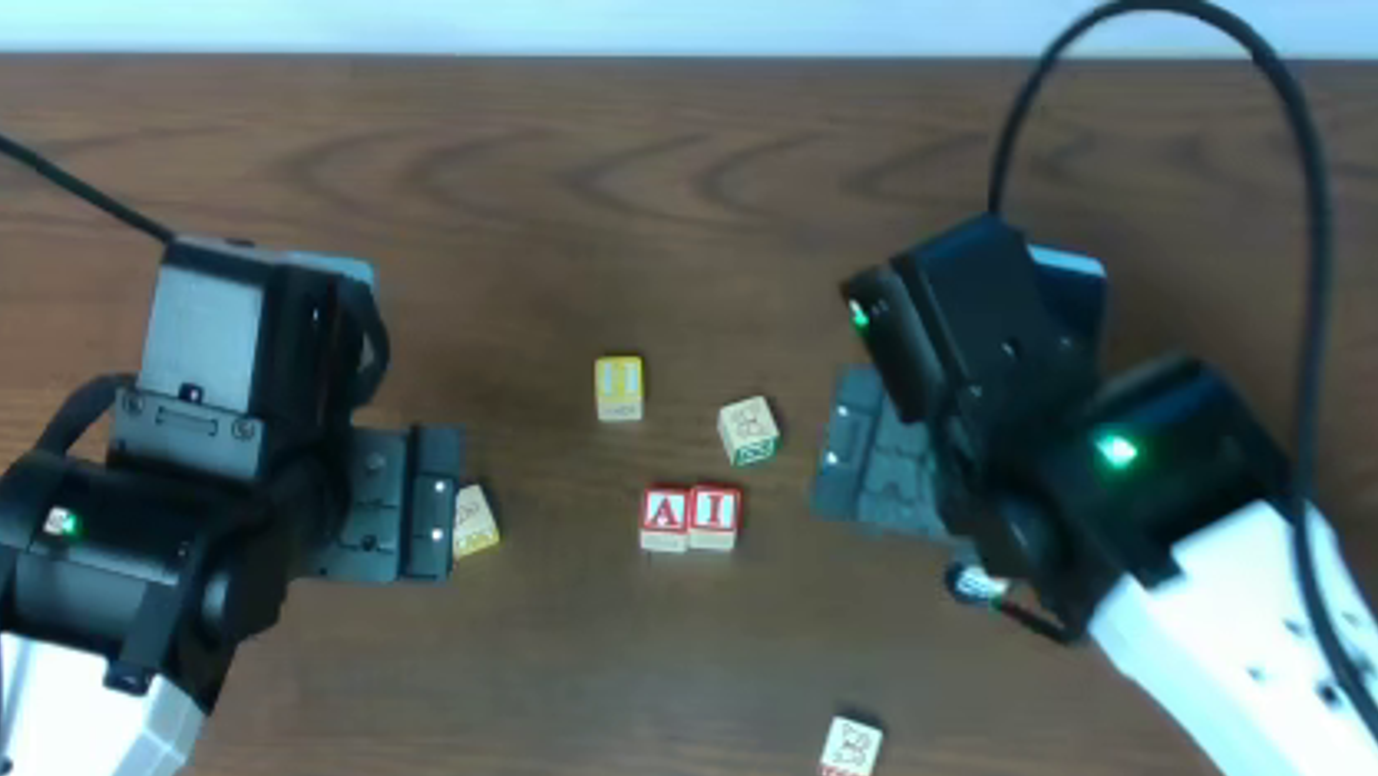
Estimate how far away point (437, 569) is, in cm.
65.1
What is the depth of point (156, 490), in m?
0.458
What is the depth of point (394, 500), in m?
0.624
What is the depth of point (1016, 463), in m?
0.477
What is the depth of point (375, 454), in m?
0.620
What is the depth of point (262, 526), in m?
0.486
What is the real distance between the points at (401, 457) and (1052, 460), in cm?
27.8
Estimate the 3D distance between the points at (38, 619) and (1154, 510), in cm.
33.0
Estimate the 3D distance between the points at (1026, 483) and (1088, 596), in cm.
4.1
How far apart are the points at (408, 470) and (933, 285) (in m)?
0.234
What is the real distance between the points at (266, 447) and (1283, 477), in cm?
32.3
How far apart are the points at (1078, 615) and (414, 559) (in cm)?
29.2
